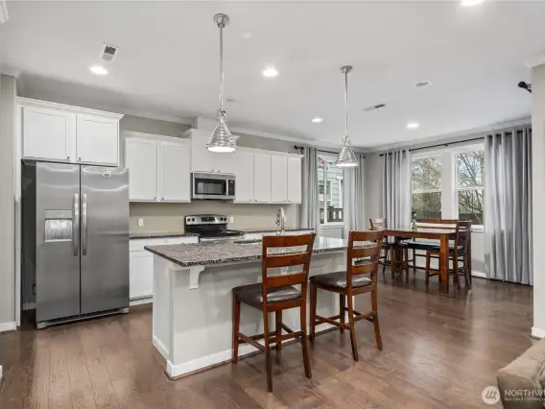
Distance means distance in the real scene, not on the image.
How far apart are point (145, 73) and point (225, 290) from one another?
2.39m

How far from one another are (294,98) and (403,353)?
3124 mm

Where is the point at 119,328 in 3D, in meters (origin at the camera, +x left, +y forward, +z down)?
(1.60, 3.40, 1.30)

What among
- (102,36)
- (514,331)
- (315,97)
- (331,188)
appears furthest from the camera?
(331,188)

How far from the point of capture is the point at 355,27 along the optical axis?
260 cm

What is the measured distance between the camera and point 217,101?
4.32 m

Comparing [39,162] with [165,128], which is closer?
[39,162]

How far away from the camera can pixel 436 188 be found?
6.83m

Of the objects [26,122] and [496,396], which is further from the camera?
[26,122]

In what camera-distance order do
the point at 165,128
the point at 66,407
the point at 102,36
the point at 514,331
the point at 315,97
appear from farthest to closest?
1. the point at 165,128
2. the point at 315,97
3. the point at 514,331
4. the point at 102,36
5. the point at 66,407

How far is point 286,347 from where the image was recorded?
3.01m

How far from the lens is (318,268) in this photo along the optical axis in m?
3.36

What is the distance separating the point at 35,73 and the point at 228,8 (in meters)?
2.41

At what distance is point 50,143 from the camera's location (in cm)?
360

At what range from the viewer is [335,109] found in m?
4.78

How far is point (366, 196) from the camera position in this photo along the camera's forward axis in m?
7.99

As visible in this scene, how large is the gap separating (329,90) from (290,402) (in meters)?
3.30

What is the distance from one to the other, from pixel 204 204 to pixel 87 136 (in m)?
2.05

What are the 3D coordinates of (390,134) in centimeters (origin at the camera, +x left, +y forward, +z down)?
(-224, 636, -133)

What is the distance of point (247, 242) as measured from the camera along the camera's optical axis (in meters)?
3.32

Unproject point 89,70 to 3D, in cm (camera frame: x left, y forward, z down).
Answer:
(188, 332, -137)

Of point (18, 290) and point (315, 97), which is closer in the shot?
point (18, 290)

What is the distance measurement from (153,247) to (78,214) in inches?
52.9
